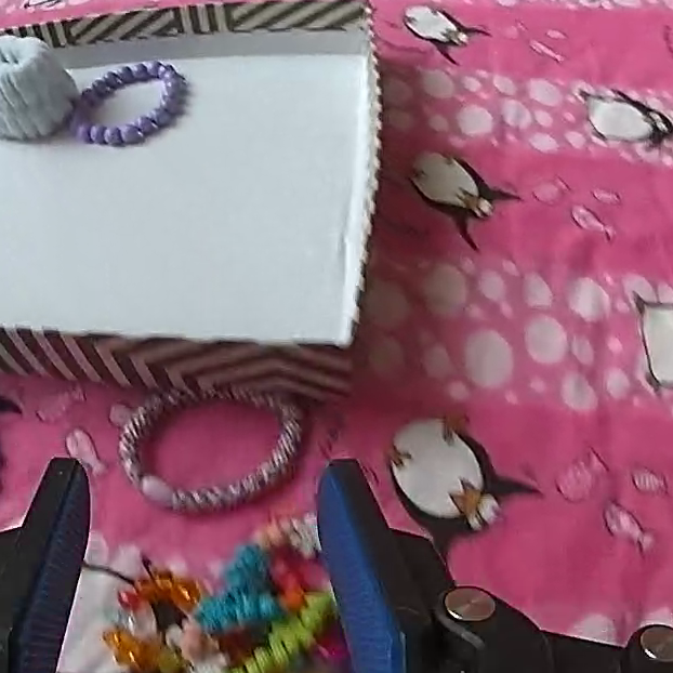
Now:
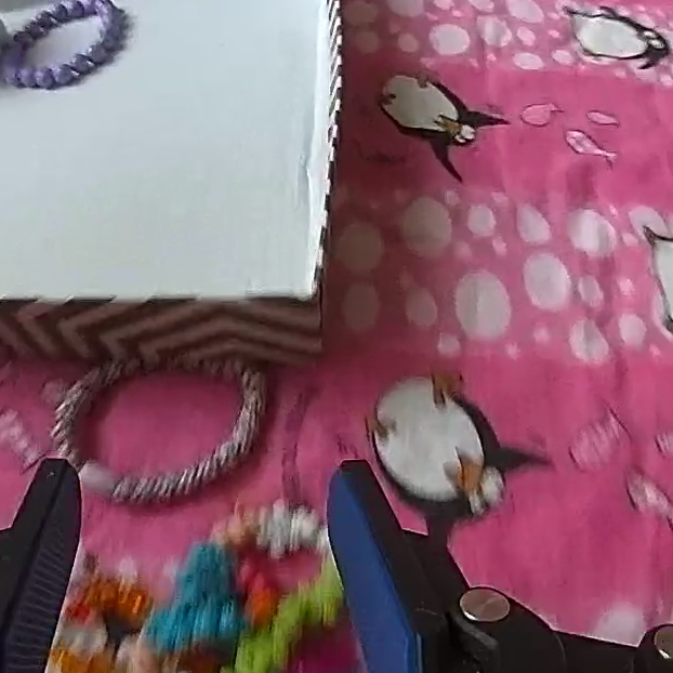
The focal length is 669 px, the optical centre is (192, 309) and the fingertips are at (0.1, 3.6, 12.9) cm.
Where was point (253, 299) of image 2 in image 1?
[300, 345]
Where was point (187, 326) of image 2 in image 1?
[242, 364]
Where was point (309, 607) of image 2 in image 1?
[331, 601]
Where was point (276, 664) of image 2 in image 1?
[304, 647]
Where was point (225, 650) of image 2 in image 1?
[262, 633]
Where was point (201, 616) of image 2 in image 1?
[242, 605]
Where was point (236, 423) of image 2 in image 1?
[276, 448]
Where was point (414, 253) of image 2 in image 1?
[433, 313]
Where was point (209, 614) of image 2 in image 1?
[249, 603]
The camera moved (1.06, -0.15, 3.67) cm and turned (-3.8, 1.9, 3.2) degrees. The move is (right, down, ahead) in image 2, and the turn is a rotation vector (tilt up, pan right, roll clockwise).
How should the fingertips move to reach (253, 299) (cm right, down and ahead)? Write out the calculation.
In image 1: (300, 345)
Lens distortion: small
With the camera's turn undone = (300, 345) rotated by (3.8, -1.9, -3.2) degrees = (278, 295)
Disparity in x = 278 - 253 = 25 px
Pixels from centre = 278 - 192 = 86 px
Depth = (focal length × move right - pixels from centre × move ahead) / disparity = (669 × 1.06 - 86 × 3.67) / 25 = (709.14 - 315.62) / 25 = 393.52 / 25 = 15.7 cm
Right of the camera = (x - centre x) × depth / focal length = (253 - 192) × 15.7 / 669 = 1.4 cm
Down from the camera = (y - centre y) × depth / focal length = (299 - 309) × 15.7 / 669 = -0.2 cm
From the fingertips = (right, down, depth) - fingertips = (1.4, -0.2, 15.7) - (0.1, 3.6, 12.9) = (1.3, -3.8, 2.8) cm
Would closing now pinch that exact spot? no
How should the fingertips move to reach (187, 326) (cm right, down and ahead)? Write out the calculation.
In image 1: (242, 364)
Lens distortion: small
With the camera's turn undone = (242, 364) rotated by (3.8, -1.9, -3.2) degrees = (221, 317)
Disparity in x = 221 - 187 = 34 px
Pixels from centre = 221 - 192 = 29 px
Depth = (focal length × move right - pixels from centre × move ahead) / disparity = (669 × 1.06 - 29 × 3.67) / 34 = (709.14 - 106.43) / 34 = 602.71 / 34 = 17.7 cm
Right of the camera = (x - centre x) × depth / focal length = (187 - 192) × 17.7 / 669 = -0.1 cm
Down from the camera = (y - centre y) × depth / focal length = (326 - 309) × 17.7 / 669 = 0.4 cm
From the fingertips = (right, down, depth) - fingertips = (-0.1, 0.4, 17.7) - (0.1, 3.6, 12.9) = (-0.2, -3.2, 4.8) cm
Would closing now pinch that exact spot? no
